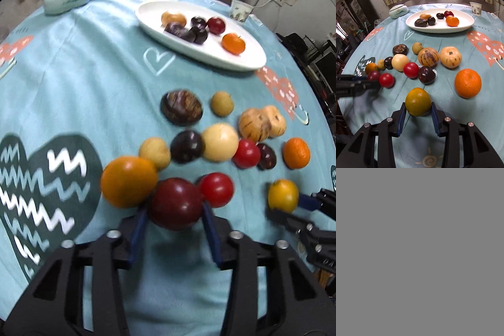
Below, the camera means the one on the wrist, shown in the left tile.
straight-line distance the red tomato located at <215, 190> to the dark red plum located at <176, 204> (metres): 0.039
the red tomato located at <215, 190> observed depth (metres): 0.121
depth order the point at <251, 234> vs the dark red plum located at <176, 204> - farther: point at <251, 234>
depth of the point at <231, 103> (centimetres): 15.8
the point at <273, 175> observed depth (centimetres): 17.2
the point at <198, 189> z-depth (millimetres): 115
